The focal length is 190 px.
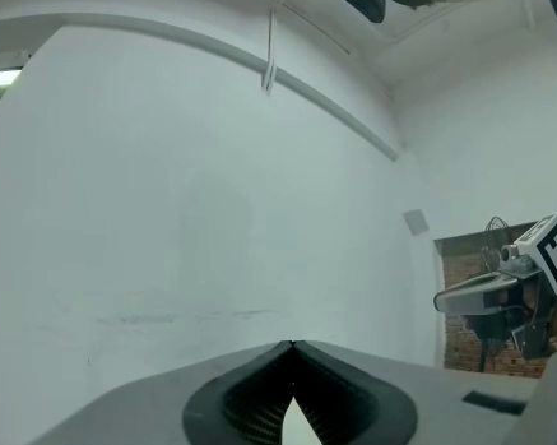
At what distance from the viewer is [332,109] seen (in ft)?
3.605

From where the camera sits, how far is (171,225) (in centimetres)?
51.3

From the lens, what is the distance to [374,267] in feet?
3.204

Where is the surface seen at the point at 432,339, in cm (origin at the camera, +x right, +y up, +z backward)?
(115.4, -84.4, -102.5)

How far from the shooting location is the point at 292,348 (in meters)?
0.096

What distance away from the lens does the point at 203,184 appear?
1.945ft

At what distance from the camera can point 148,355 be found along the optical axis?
383 millimetres

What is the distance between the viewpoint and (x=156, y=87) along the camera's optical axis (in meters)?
0.572

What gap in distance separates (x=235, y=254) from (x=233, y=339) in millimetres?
266

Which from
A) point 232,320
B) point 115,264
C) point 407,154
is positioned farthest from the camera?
point 407,154

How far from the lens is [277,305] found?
2.033 feet

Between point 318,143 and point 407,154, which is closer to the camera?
point 318,143

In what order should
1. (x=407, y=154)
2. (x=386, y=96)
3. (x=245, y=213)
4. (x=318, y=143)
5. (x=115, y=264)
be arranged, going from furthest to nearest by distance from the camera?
(x=386, y=96), (x=407, y=154), (x=318, y=143), (x=245, y=213), (x=115, y=264)

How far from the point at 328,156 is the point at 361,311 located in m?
0.815

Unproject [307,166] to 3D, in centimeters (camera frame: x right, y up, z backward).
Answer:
(13.2, 25.9, -87.1)

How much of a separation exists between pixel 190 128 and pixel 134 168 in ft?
0.772

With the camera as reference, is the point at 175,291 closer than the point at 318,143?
Yes

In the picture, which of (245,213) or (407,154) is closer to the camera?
(245,213)

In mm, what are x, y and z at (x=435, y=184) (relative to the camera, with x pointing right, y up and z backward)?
(1279, 352, -1321)

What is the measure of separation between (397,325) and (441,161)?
4.522 ft

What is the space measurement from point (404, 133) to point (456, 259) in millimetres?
1262

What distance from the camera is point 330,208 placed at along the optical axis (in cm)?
88.5

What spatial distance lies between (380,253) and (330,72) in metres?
1.267
